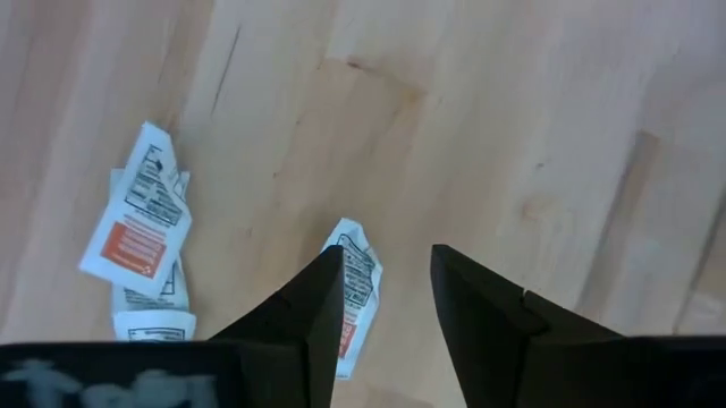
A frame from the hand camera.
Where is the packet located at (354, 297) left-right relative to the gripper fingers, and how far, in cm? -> 1.3 to the left
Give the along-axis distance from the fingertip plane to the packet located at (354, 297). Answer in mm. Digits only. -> 30
